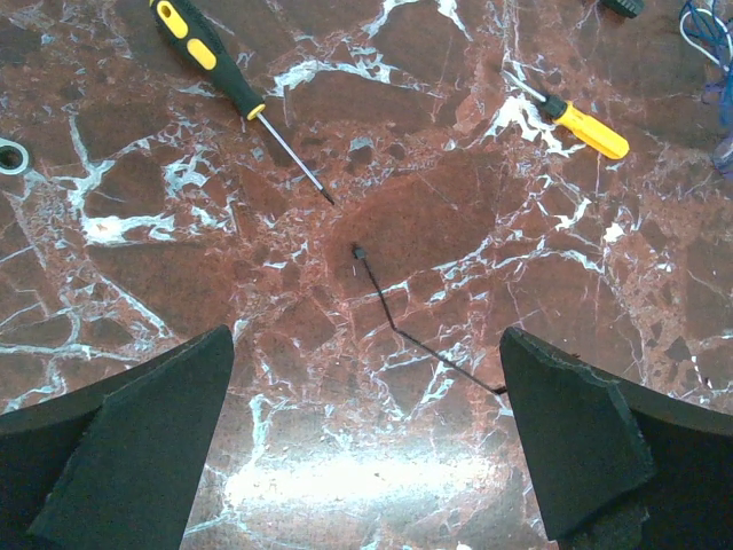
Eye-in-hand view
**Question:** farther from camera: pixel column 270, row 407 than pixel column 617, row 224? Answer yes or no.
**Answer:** no

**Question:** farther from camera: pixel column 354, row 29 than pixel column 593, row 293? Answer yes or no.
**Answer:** no

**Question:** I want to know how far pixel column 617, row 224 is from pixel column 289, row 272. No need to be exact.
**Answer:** roughly 28 cm

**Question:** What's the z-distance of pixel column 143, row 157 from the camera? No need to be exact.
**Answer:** It's about 27 cm away.

